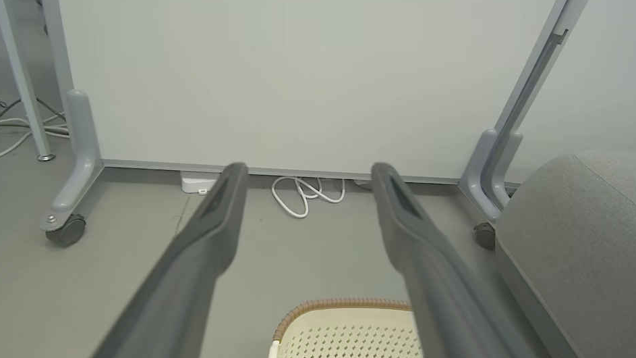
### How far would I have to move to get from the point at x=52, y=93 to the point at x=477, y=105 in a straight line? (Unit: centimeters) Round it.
112 cm

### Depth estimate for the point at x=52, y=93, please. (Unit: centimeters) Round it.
86 cm

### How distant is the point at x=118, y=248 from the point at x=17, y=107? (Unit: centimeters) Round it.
69 cm

